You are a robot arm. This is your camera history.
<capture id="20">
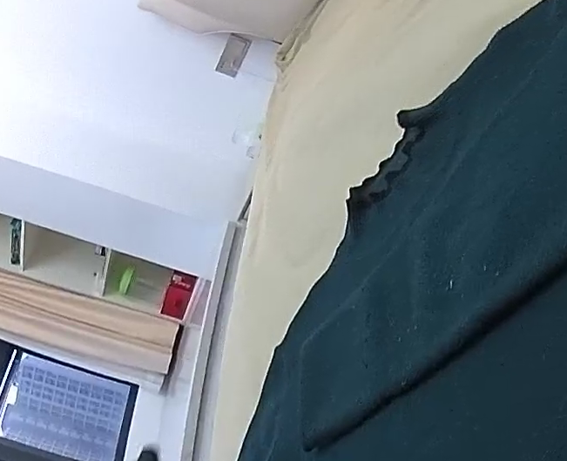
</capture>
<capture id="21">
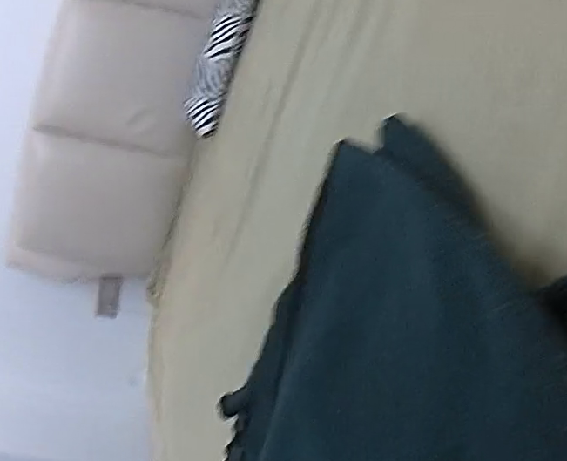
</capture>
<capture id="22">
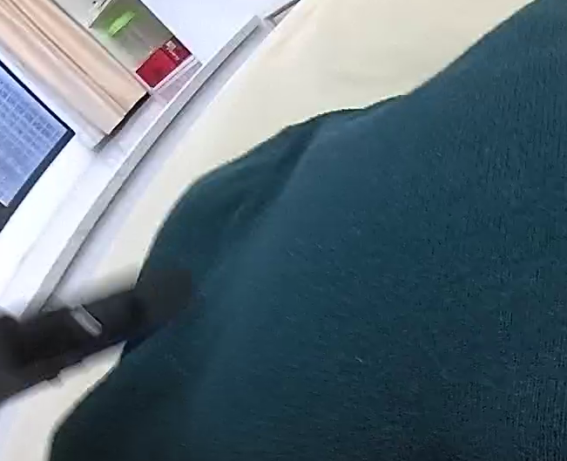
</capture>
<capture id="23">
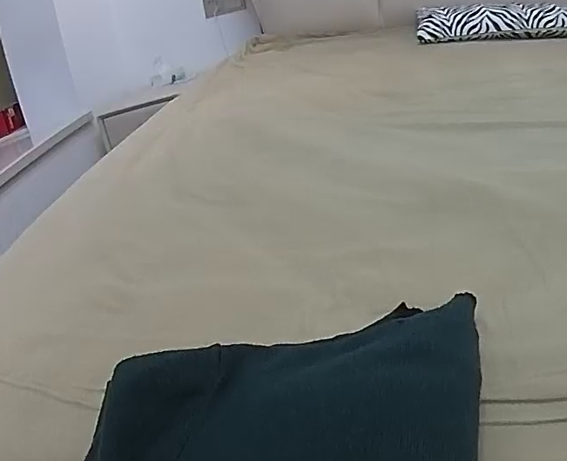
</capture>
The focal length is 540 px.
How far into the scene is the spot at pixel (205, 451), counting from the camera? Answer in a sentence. From the viewpoint of this photo, the spot at pixel (205, 451) is 31 cm away.
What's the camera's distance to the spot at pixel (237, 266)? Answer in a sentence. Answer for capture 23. The spot at pixel (237, 266) lies at roughly 55 cm from the camera.
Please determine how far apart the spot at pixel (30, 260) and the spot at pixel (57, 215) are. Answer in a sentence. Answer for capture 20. distance from the spot at pixel (30, 260) to the spot at pixel (57, 215) is roughly 64 cm
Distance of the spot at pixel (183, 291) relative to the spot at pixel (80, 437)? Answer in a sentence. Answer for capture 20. A straight line from the spot at pixel (80, 437) to the spot at pixel (183, 291) would be 109 cm long.
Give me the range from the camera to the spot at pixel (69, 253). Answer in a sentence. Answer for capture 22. Relative to the camera, the spot at pixel (69, 253) sits at a depth of 175 cm.
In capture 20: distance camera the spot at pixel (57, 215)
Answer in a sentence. The spot at pixel (57, 215) lies at roughly 272 cm from the camera.
